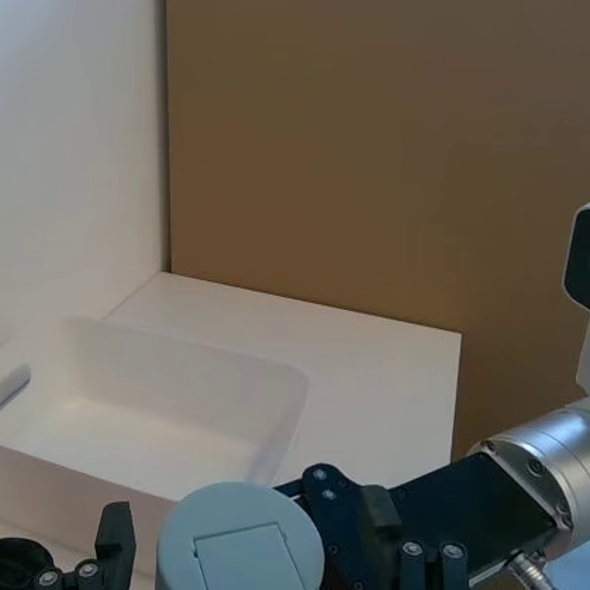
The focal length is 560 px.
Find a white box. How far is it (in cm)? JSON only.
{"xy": [90, 414], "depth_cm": 63.0}
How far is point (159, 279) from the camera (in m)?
0.93
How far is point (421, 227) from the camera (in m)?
0.76
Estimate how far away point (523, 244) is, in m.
0.72
